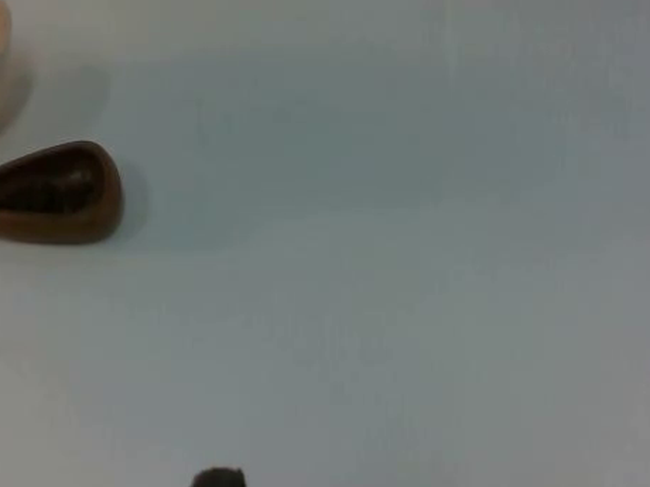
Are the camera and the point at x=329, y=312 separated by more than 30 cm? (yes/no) Yes.
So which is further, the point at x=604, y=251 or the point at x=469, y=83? The point at x=469, y=83.
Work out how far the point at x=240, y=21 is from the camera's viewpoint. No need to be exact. 70 cm.
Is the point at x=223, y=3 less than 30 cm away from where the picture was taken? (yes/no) No.
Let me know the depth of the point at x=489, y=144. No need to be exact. 60 cm.
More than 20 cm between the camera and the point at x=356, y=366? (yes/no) Yes.
